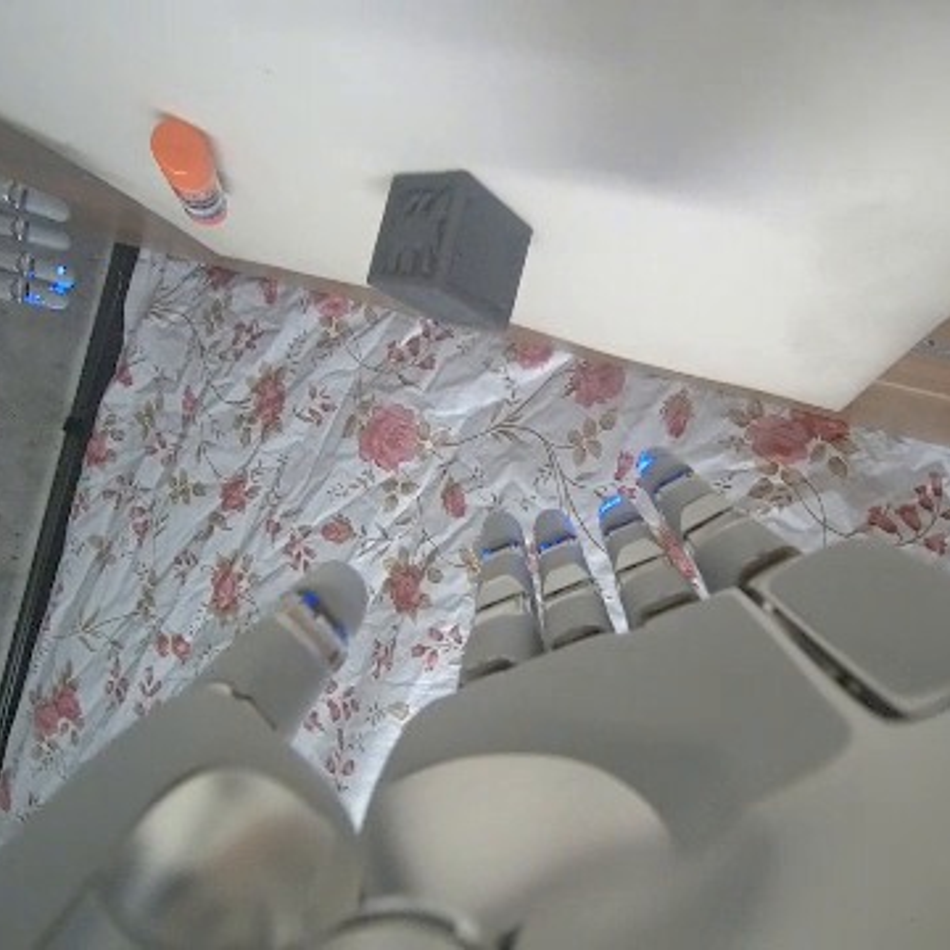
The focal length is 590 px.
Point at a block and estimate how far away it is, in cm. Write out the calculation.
Pixel: (452, 236)
Edge pixels: (380, 229), (523, 264)
Size in pixels = √((523 − 380)² + (264 − 229)²) = 147 px
True size ≈ 7.4 cm
Distance = focal length × true size ÷ size in pixels = 590 × 7.4 ÷ 147 = 29.7 cm
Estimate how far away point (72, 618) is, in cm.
89.8
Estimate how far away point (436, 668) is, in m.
0.690
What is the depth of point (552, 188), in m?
0.261
